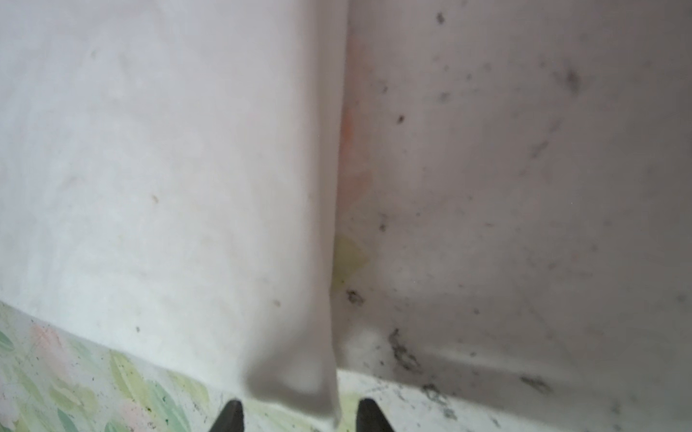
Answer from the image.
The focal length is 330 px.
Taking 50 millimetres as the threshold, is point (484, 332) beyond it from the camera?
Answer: yes
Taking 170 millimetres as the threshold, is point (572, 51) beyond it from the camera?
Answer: no
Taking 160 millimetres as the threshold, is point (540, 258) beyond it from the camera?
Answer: no
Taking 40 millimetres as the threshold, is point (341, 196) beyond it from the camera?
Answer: yes
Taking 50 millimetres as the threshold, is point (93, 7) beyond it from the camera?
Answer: yes
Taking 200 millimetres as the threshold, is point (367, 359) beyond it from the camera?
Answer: no
